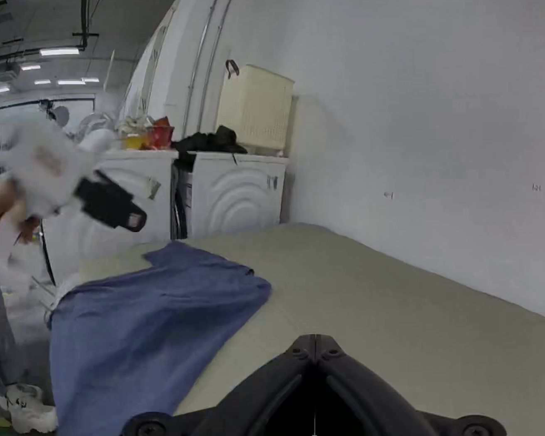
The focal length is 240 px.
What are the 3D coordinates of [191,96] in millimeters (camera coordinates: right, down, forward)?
(-671, -955, 1684)

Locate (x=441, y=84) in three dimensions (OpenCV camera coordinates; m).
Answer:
(0.694, -0.606, 0.745)

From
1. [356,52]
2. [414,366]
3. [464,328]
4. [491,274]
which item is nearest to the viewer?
[414,366]

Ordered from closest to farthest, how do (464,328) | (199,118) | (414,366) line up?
(414,366) → (464,328) → (199,118)

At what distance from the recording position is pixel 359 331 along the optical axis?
464 mm

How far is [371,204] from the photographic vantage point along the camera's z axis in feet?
3.546

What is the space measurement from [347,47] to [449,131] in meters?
0.771

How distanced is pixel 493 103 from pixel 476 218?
1.629 ft

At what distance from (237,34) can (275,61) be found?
55.0cm

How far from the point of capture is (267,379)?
6.9cm

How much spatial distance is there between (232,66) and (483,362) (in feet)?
5.252

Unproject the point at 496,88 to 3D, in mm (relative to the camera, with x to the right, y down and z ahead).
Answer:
(857, -559, 555)

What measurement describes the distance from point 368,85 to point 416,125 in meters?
0.349

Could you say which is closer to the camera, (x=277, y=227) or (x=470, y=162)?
(x=470, y=162)

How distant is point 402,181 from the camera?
0.945 m

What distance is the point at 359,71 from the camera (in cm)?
105.1

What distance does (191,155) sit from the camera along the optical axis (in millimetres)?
993

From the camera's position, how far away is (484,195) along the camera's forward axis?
66.2cm

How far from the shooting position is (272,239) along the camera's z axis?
1024 mm

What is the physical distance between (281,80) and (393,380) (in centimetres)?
145.8

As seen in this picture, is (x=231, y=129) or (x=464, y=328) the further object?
(x=231, y=129)

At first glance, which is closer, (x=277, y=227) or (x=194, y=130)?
(x=277, y=227)

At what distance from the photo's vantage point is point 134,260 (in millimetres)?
706
